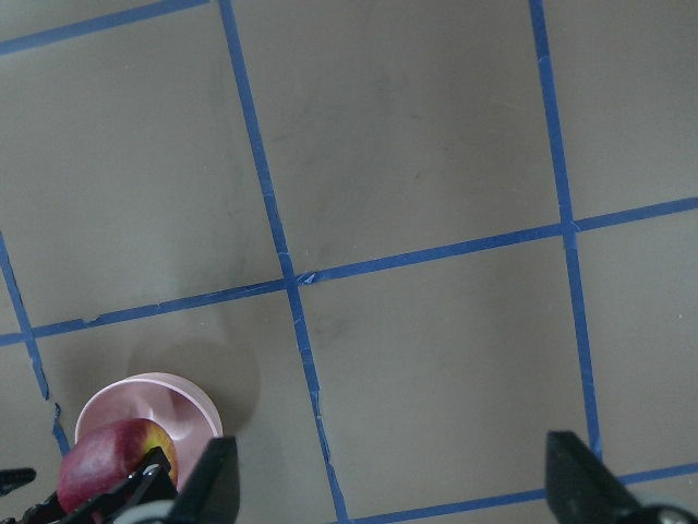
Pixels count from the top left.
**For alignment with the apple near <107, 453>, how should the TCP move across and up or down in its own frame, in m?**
It's 0.186 m left and 0.096 m down.

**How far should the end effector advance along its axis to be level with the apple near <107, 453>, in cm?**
18.5 cm more.

